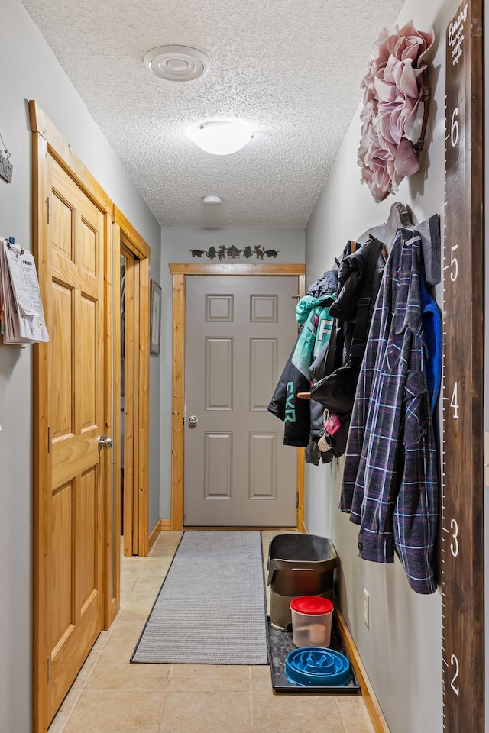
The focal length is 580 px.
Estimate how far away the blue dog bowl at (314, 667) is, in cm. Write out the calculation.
Edge pixels: (284, 667), (350, 667)
True size ~ 26.7 cm
Apparent size = 350 - 284 = 66 px
Depth = focal length * true size / apparent size = 580 * 26.7 / 66 = 234.6 cm
